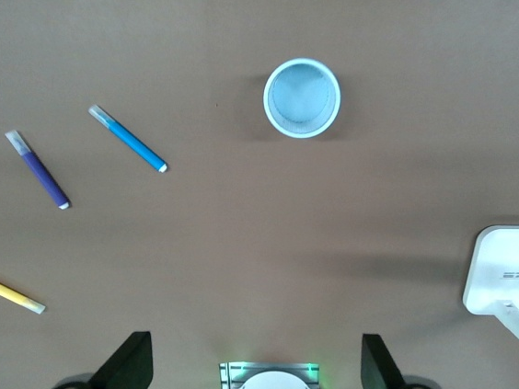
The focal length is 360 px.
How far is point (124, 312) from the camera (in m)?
0.653
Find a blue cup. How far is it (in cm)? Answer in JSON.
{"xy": [302, 97], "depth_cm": 50.4}
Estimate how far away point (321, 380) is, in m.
0.710
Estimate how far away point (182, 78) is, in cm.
49.9
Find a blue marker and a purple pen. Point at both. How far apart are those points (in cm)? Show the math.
Blue marker: pixel (128, 139), depth ~ 52.5 cm
Purple pen: pixel (37, 170), depth ~ 54.3 cm
Gap in the image plane ~ 15.5 cm
Depth gap = 54.3 - 52.5 = 1.8 cm
Straight-line distance = sqrt(gap in the image plane**2 + depth gap**2) = sqrt(15.5**2 + 1.8**2) = 15.6 cm
